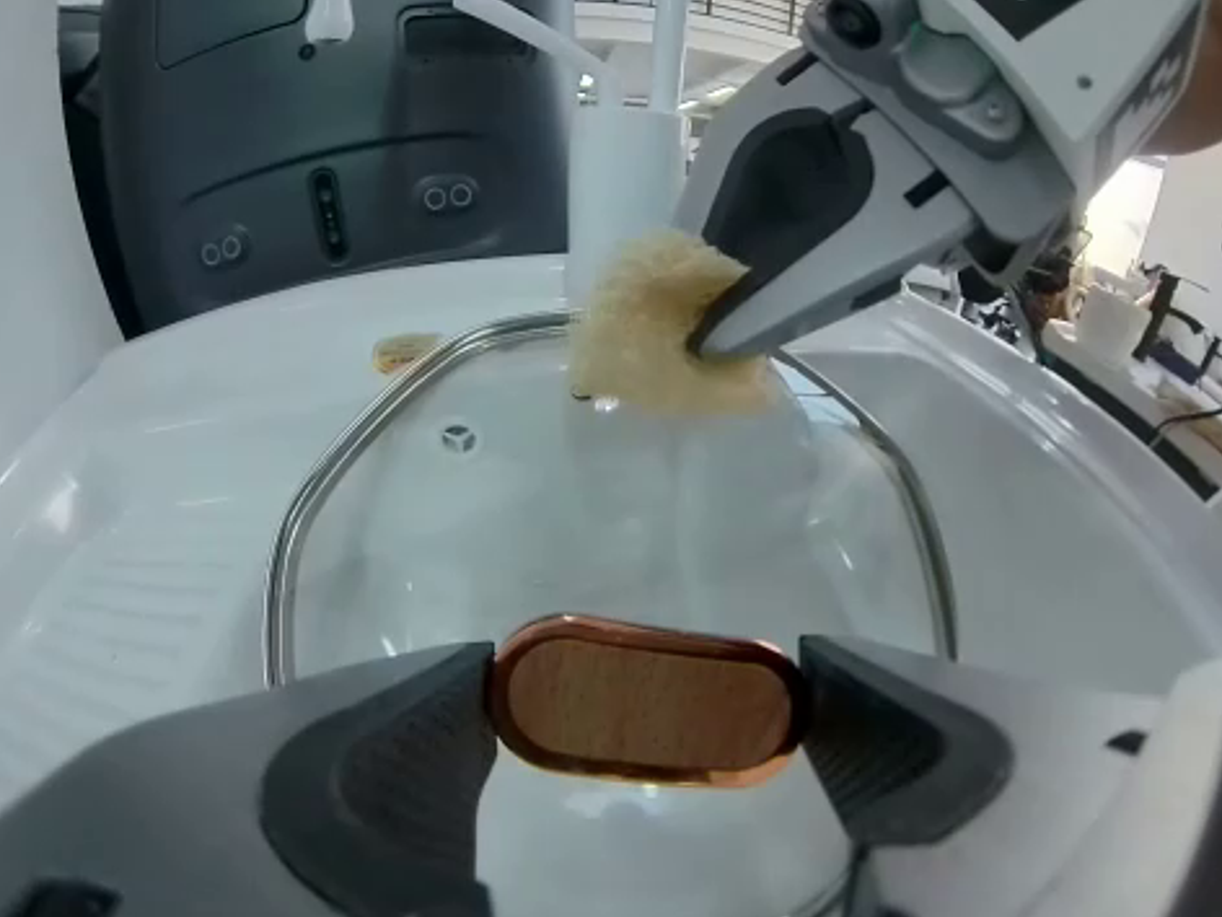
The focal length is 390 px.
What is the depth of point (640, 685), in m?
0.07
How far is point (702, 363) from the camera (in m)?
0.14
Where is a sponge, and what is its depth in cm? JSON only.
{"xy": [648, 322], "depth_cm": 12.6}
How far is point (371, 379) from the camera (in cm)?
17.8
